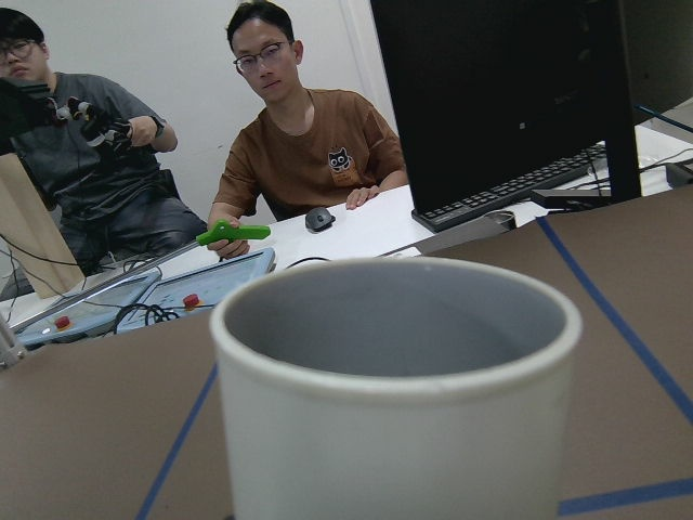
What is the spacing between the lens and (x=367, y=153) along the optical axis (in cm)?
131.2

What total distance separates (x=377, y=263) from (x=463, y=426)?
0.220ft

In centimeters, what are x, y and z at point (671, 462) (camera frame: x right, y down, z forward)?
(18.1, 11.4, 27.9)

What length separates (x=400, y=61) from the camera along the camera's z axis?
64.6cm

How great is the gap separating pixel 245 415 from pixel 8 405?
2.485ft

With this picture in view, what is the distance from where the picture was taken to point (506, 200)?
0.857 metres

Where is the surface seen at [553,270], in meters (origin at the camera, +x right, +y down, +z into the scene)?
(0.200, 0.012, 0.486)

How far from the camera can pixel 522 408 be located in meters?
0.100

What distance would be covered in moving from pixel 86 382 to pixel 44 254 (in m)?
0.800

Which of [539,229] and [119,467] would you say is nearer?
[119,467]

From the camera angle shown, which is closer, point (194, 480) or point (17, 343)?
point (194, 480)

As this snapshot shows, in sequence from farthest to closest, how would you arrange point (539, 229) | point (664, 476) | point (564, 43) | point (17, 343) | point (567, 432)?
point (17, 343)
point (564, 43)
point (539, 229)
point (567, 432)
point (664, 476)

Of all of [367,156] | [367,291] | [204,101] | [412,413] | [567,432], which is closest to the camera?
[412,413]

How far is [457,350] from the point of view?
0.153m

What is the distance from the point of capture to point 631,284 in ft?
1.396

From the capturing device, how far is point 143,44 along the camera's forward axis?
2.314m

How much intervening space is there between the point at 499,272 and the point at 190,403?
455mm

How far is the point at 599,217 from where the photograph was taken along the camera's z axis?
54.2cm

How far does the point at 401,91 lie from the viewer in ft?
2.167

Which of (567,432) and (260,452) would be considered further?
(567,432)

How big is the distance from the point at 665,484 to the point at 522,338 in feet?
0.669

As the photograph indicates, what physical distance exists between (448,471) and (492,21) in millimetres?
700

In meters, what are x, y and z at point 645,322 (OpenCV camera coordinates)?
(0.227, 0.049, 0.381)
